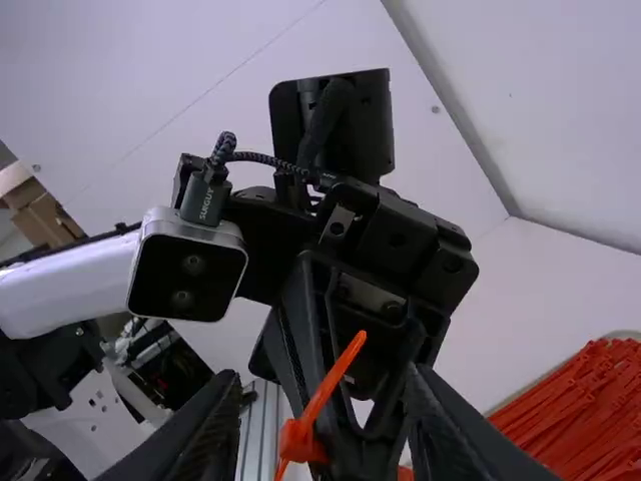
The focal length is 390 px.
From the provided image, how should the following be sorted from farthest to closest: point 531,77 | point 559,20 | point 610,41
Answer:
point 531,77
point 559,20
point 610,41

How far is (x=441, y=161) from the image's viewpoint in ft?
2.831

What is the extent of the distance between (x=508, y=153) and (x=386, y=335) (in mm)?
756

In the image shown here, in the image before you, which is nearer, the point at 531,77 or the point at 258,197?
the point at 258,197

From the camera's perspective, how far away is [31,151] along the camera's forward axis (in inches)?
30.64

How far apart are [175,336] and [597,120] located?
168.0 centimetres

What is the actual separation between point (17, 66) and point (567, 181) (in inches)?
40.35

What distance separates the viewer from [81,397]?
1.182 ft

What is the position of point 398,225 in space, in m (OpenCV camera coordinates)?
(0.030, -0.008, 0.156)

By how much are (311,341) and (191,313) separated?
6.5 cm

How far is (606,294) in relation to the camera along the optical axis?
0.555m

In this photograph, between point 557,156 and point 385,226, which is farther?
point 557,156

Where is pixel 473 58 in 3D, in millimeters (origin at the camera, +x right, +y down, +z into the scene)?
(264, -326, 680)

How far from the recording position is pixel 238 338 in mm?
910

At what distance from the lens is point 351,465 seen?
10.2 centimetres

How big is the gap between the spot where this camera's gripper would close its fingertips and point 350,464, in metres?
0.025

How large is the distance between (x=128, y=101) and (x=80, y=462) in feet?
2.121

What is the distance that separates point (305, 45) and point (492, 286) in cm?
59.1

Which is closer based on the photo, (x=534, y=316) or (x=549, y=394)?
(x=549, y=394)

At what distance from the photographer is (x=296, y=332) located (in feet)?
0.464

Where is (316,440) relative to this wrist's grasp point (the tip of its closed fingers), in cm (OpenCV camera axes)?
(-0.2, 2.0, 1.6)

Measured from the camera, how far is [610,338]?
48.8 cm

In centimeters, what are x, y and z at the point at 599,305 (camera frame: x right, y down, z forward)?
(39.1, 8.4, 54.7)

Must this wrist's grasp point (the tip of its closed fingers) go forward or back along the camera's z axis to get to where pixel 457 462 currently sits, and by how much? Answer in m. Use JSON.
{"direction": "back", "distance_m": 0.032}

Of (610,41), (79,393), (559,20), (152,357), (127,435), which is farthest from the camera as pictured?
(152,357)

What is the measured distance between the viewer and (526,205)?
85.8cm

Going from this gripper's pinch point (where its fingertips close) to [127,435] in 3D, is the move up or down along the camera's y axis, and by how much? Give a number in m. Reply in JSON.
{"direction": "down", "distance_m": 0.160}
